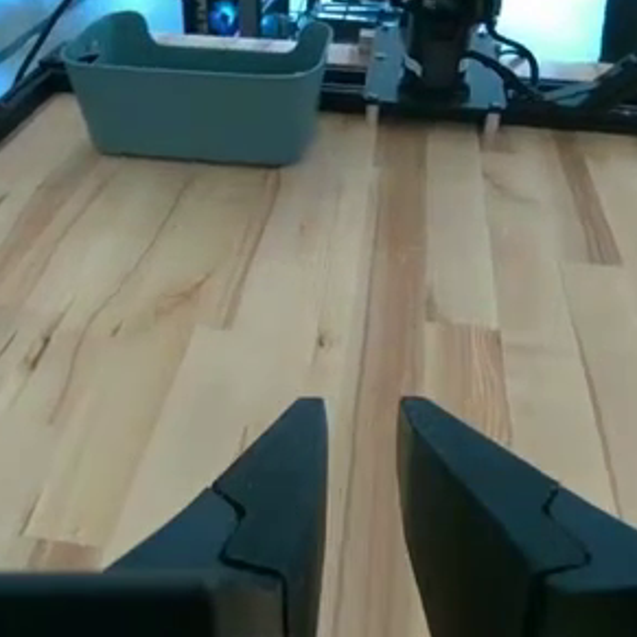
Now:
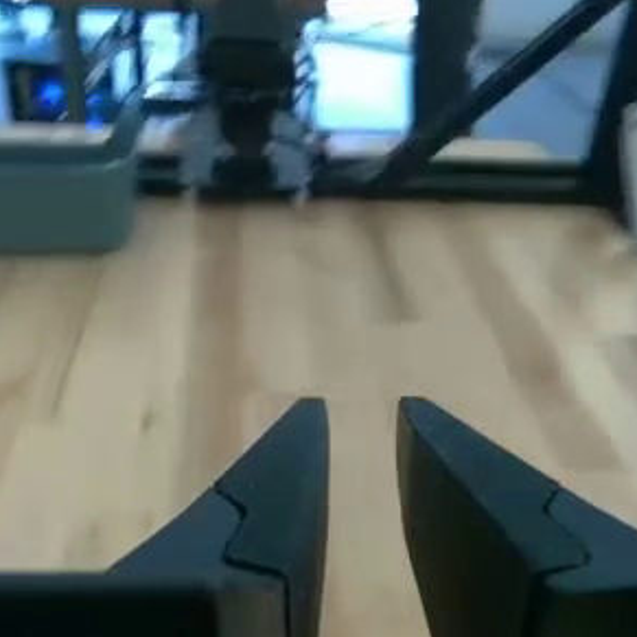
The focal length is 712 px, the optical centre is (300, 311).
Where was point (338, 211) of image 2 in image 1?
[533, 139]
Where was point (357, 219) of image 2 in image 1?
[555, 149]
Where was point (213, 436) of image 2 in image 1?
[388, 365]
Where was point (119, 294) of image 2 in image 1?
[295, 209]
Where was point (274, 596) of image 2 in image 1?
on the gripper
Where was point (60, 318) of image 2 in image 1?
[236, 229]
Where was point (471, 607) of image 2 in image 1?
on the gripper
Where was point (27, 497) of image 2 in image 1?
[198, 404]
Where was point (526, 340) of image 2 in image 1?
out of view
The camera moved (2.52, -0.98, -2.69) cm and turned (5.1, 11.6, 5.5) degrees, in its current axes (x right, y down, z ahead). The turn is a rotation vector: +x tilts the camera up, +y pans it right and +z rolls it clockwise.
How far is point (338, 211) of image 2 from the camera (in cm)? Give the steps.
Match in image 1: (533, 139)
Lens distortion: small
Without the rotation = (533, 139) rotated by (-5.1, -11.6, -5.5) degrees = (366, 197)
Parallax in x = 366 - 338 = 28 px
Pixels from centre = 366 - 300 = 66 px
Depth = (focal length * move right - pixels from centre * move ahead) / parallax = (712 * 2.52 - 66 * (-2.69)) / 28 = (1794.24 - (-177.54)) / 28 = 1971.78 / 28 = 70.4 cm
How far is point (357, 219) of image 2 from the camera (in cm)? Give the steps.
Match in image 1: (555, 149)
Lens distortion: small
Without the rotation = (555, 149) rotated by (-5.1, -11.6, -5.5) degrees = (386, 205)
Parallax in x = 386 - 357 = 29 px
Pixels from centre = 386 - 300 = 86 px
Depth = (focal length * move right - pixels from centre * move ahead) / parallax = (712 * 2.52 - 86 * (-2.69)) / 29 = (1794.24 - (-231.34)) / 29 = 2025.58 / 29 = 69.8 cm
